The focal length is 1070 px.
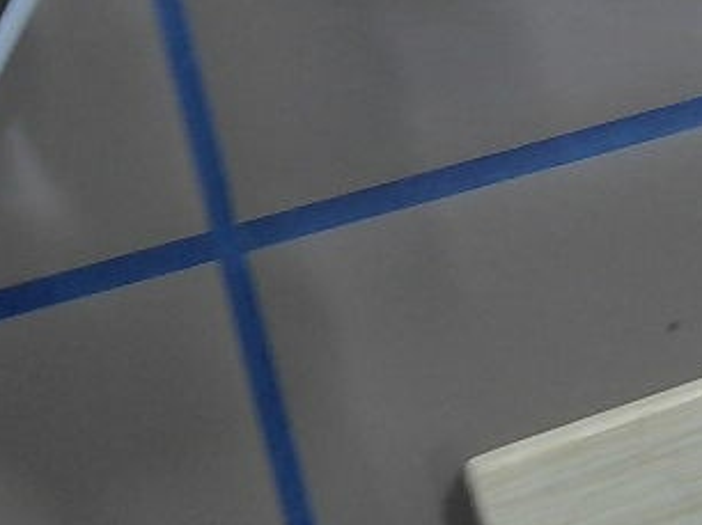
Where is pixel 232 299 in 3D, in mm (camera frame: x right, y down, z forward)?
(-38, 12, 351)

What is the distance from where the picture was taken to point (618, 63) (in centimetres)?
35.1

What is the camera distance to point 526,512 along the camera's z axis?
1.099 ft

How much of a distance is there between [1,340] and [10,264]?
25 mm

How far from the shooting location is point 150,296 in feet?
1.151

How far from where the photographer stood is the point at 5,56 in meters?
0.350

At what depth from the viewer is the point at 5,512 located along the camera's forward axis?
35.0cm

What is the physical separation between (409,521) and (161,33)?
179 millimetres

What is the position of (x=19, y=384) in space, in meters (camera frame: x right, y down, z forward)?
(-0.106, 0.039, 0.350)

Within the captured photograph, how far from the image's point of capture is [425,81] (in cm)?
35.1

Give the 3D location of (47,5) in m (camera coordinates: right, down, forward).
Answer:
(-0.100, -0.084, 0.349)

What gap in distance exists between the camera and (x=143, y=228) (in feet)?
1.151

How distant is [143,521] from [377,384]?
87mm

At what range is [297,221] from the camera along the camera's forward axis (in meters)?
0.351

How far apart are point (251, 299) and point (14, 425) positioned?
85 mm

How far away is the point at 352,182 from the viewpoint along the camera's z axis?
0.351 m

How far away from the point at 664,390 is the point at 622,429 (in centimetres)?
2.5

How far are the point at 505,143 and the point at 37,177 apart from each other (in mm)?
154
